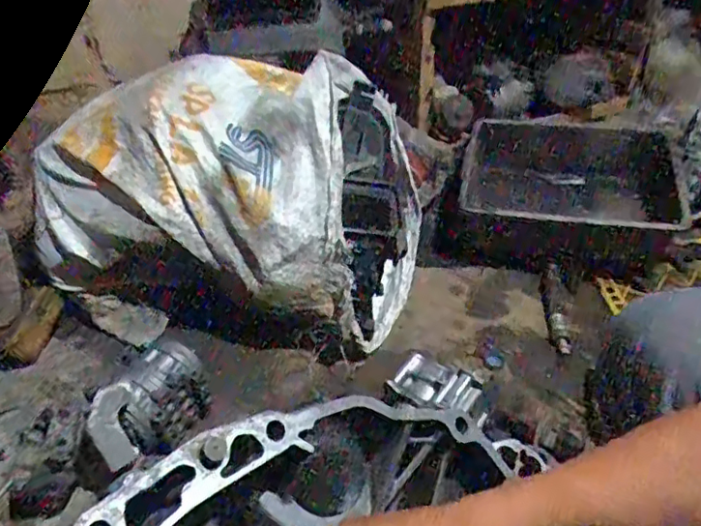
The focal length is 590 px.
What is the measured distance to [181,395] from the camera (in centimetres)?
81.9

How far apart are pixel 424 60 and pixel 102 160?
1.831ft

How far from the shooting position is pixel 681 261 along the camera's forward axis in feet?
3.194

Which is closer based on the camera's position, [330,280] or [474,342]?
[330,280]

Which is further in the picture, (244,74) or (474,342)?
(474,342)

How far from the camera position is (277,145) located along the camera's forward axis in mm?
867

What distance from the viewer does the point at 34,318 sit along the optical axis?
945 millimetres

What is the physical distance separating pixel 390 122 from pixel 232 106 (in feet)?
0.896

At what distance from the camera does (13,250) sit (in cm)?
95.4

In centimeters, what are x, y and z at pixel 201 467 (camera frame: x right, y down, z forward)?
(-8.6, 11.8, 34.3)

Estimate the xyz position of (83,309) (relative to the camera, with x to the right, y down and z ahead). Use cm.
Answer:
(-43.7, 7.7, 97.7)

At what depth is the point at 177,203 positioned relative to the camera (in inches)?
33.93

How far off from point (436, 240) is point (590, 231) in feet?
0.888

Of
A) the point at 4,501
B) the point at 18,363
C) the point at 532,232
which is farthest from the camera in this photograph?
the point at 532,232

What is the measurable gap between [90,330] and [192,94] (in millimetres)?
419

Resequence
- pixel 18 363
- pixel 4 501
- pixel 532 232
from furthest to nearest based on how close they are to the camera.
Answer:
pixel 532 232
pixel 18 363
pixel 4 501

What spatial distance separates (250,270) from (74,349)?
32.8 cm

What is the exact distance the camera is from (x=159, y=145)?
876 millimetres

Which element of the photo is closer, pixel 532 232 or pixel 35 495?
pixel 35 495

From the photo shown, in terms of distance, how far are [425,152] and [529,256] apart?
0.271 meters

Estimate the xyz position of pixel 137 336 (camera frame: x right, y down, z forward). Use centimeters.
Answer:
(-35.7, 12.4, 99.9)

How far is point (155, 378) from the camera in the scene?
81.2 centimetres

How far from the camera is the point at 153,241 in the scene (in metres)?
0.891
